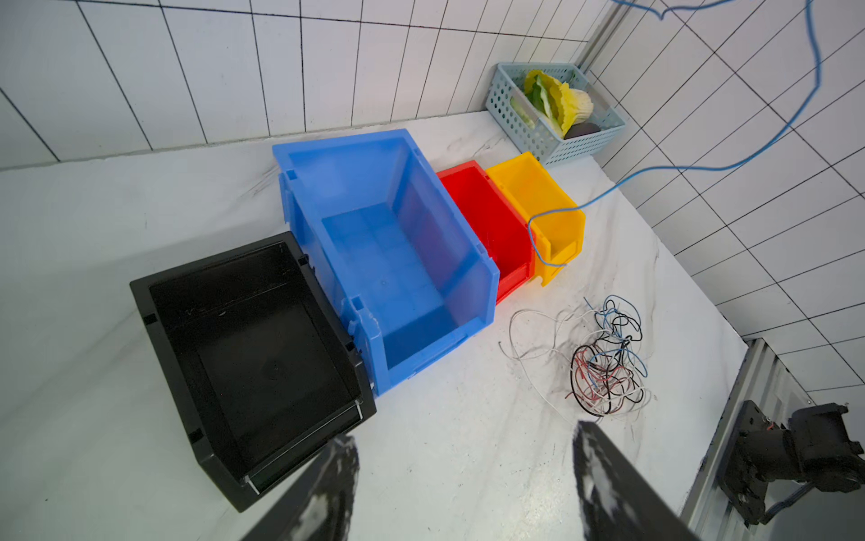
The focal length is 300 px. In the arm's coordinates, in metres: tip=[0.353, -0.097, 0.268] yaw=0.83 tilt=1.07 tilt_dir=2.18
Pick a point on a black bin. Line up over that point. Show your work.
Black bin: at (257, 354)
Where the gripper would land: (352, 463)
Offset right in the image ≈ -0.107 m
Offset up in the image ≈ 0.087 m
Image right, in the arm's axes = (cos(yaw), sin(yaw)) = (cos(0.83), sin(0.83)) = (0.675, 0.738)
Image up, in the arm's axes = (-sin(yaw), cos(yaw)) = (-0.738, 0.675)
Move = offset right × image right + offset up × image up = -0.107 × (0.675, 0.738) + 0.087 × (-0.738, 0.675) = (-0.136, -0.020) m
New position = tip + move = (0.353, -0.097) + (-0.136, -0.020) = (0.217, -0.117) m
Distance to move = √((-0.136)² + (-0.020)²) = 0.137 m
Lined up before the move (within 0.02 m)? 0.137 ≥ 0.02, so no
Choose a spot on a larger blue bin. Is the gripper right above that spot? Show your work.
Larger blue bin: at (407, 273)
Where the gripper would land: (352, 463)
Offset right in the image ≈ 0.038 m
Offset up in the image ≈ 0.203 m
Image right, in the arm's axes = (cos(yaw), sin(yaw)) = (cos(0.83), sin(0.83)) = (0.675, 0.738)
Image up, in the arm's axes = (-sin(yaw), cos(yaw)) = (-0.738, 0.675)
Move = offset right × image right + offset up × image up = 0.038 × (0.675, 0.738) + 0.203 × (-0.738, 0.675) = (-0.124, 0.165) m
New position = tip + move = (0.353, -0.097) + (-0.124, 0.165) = (0.229, 0.068) m
Distance to move = √((-0.124)² + 0.165²) = 0.206 m
Lined up (within 0.02 m)? 0.206 ≥ 0.02, so no
